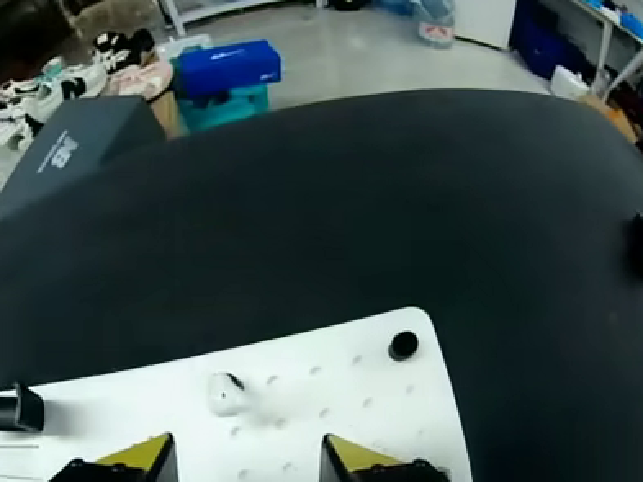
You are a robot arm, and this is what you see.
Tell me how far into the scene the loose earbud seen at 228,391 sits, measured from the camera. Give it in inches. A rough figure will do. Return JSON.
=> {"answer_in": 4}
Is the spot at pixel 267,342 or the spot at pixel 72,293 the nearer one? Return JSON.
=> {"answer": "spot at pixel 267,342"}
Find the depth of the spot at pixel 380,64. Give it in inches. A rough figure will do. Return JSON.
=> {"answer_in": 71}
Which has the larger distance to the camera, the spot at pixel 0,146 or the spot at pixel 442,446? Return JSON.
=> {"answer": "spot at pixel 0,146"}
